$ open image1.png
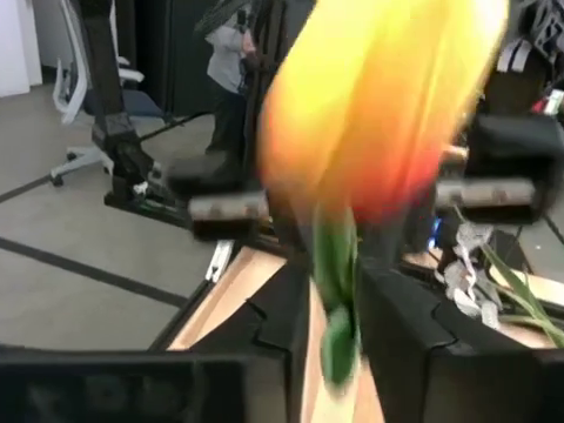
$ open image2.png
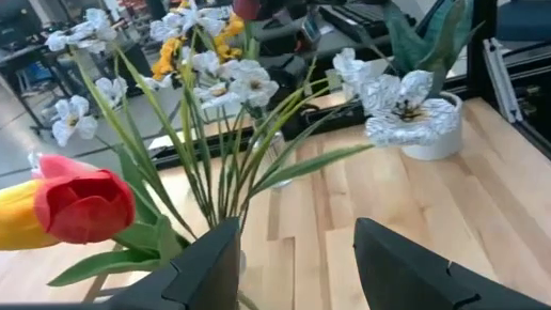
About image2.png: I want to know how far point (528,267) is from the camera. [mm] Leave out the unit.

372

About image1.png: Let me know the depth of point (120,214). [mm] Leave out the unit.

2243

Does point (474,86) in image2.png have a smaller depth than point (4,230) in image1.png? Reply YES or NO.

YES

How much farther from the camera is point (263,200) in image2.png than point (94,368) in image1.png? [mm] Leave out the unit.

563

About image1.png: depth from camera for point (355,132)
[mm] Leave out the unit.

91

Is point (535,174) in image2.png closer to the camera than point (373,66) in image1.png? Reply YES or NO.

NO

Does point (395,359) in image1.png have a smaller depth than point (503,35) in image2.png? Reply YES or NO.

YES

